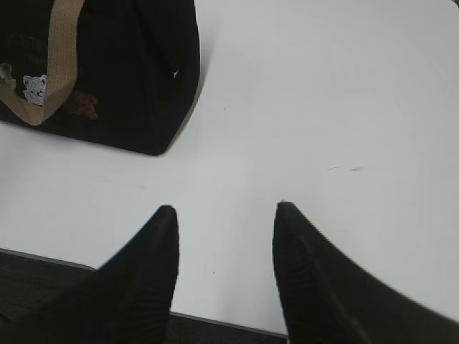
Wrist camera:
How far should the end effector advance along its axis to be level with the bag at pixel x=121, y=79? about 23.3 cm
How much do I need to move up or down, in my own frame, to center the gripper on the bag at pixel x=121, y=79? 0.5 cm up
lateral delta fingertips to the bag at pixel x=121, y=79 9.4 cm to the left
